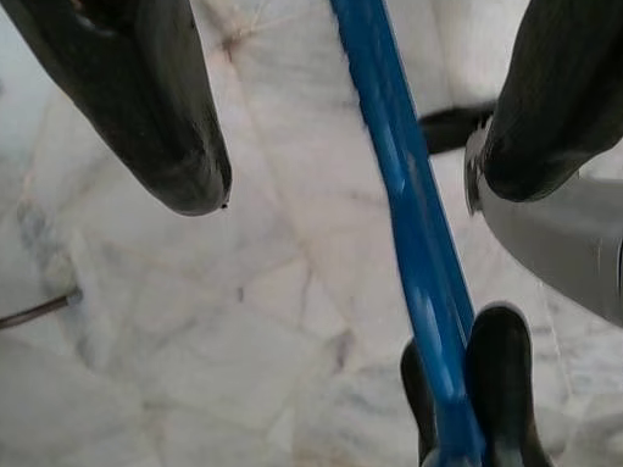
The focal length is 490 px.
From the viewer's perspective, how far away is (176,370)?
1.036 meters

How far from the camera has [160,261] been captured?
920 millimetres

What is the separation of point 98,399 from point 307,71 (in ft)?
2.743

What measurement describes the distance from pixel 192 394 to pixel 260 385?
0.496 feet

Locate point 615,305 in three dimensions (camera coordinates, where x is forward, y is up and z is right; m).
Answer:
(0.263, -0.040, 0.169)

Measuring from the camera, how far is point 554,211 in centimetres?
31.2

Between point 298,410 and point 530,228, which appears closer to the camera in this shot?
point 530,228

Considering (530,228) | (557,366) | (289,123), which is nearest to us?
(530,228)

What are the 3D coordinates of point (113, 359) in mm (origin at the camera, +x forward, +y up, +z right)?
(1028, -262, -412)

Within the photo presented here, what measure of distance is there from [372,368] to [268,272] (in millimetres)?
315

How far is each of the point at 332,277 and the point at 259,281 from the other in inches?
5.48

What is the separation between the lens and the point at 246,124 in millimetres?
794

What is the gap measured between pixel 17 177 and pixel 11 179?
0.014 metres

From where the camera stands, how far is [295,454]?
3.798ft

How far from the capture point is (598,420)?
3.481 ft

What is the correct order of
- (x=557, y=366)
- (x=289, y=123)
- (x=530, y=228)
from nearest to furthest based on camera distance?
(x=530, y=228)
(x=289, y=123)
(x=557, y=366)

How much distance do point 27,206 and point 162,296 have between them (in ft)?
0.948

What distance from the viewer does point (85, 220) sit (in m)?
0.890

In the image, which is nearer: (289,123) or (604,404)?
(289,123)

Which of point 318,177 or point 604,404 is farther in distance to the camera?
point 604,404

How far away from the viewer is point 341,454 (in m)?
1.152

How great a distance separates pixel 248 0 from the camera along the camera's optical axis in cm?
71.3

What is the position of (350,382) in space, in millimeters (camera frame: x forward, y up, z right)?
(1047, -320, 84)
